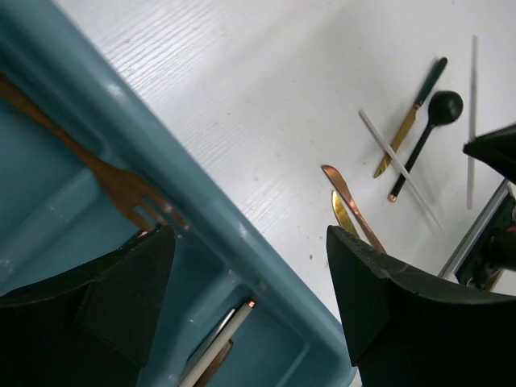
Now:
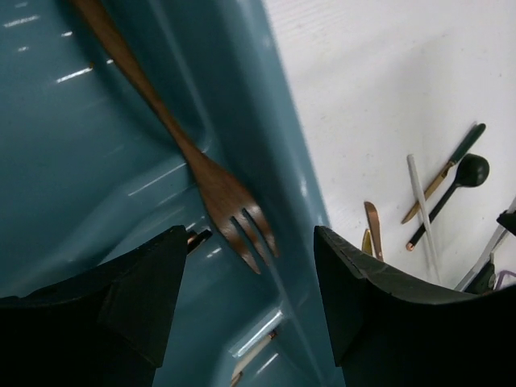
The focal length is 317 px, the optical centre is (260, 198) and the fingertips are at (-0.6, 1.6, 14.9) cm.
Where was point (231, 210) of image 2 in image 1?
[133, 200]
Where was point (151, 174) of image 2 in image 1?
[68, 186]
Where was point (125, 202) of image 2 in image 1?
[48, 215]
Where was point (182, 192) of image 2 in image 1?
[96, 197]
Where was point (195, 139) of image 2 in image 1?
[97, 151]
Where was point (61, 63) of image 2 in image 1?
out of view
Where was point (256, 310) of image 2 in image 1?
[209, 280]
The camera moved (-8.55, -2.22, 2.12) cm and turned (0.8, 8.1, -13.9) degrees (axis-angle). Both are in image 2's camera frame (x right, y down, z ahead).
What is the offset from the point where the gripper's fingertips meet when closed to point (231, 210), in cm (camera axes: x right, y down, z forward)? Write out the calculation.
Match in image 1: (133, 200)
Lens distortion: small
With the camera's turn undone = (133, 200) rotated by (-0.8, -8.1, 13.9) degrees = (81, 166)
Parallax in x = 81 - 231 = -150 px
Pixels from centre = 81 - 260 = -179 px
Depth = (focal length * move right - pixels from centre * move ahead) / parallax = (317 * (-8.55) - (-179) * 2.12) / (-150) = (-2710.35 - (-379.48)) / (-150) = -2330.87 / (-150) = 15.5 cm
Right of the camera = (x - centre x) * depth / focal length = (231 - 260) * 15.5 / 317 = -1.4 cm
Down from the camera = (y - centre y) * depth / focal length = (210 - 198) * 15.5 / 317 = 0.6 cm
From the fingertips = (right, down, depth) - fingertips = (-1.4, 0.6, 15.5) - (-0.6, 1.6, 14.9) = (-0.8, -1.0, 0.6) cm
Between the fingers? maybe
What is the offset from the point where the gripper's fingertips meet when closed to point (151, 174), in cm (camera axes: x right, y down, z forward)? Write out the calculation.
Match in image 1: (68, 186)
Lens distortion: small
With the camera's turn undone = (68, 186) rotated by (-0.8, -8.1, 13.9) degrees = (11, 133)
Parallax in x = 11 - 151 = -140 px
Pixels from centre = 11 - 260 = -249 px
Depth = (focal length * move right - pixels from centre * move ahead) / parallax = (317 * (-8.55) - (-249) * 2.12) / (-140) = (-2710.35 - (-527.88)) / (-140) = -2182.47 / (-140) = 15.6 cm
Right of the camera = (x - centre x) * depth / focal length = (151 - 260) * 15.6 / 317 = -5.4 cm
Down from the camera = (y - centre y) * depth / focal length = (174 - 198) * 15.6 / 317 = -1.2 cm
From the fingertips = (right, down, depth) - fingertips = (-5.4, -1.2, 15.6) - (-0.6, 1.6, 14.9) = (-4.8, -2.8, 0.7) cm
Between the fingers? no
